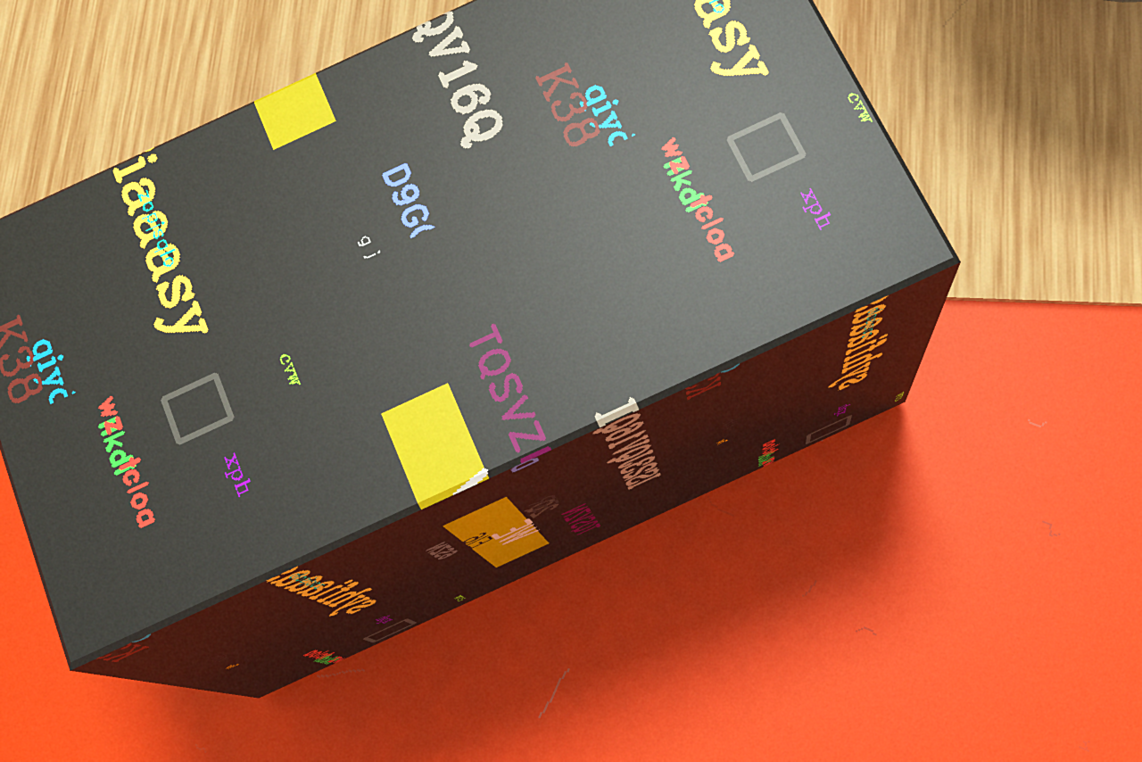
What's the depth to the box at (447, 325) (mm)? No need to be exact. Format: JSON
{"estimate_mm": 192}

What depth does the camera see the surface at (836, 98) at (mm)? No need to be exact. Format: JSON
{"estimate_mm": 193}

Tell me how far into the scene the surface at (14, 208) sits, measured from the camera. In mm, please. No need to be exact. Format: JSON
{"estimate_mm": 291}

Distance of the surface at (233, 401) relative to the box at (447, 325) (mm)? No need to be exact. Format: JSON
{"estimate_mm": 31}

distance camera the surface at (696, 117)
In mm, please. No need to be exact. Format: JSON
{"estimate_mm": 195}

